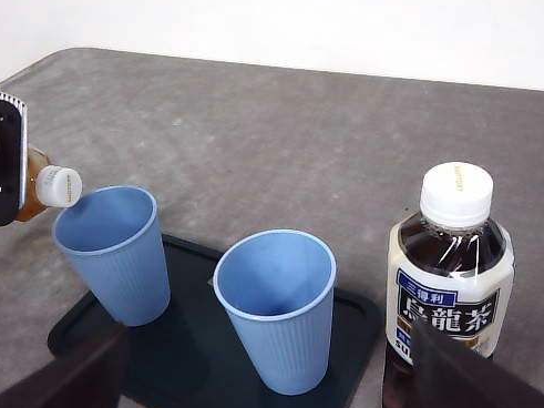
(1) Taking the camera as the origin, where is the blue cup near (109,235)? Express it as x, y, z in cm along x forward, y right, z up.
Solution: (44.2, -14.2, -1.7)
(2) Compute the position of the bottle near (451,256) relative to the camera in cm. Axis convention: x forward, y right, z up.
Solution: (23.8, 8.6, -1.9)
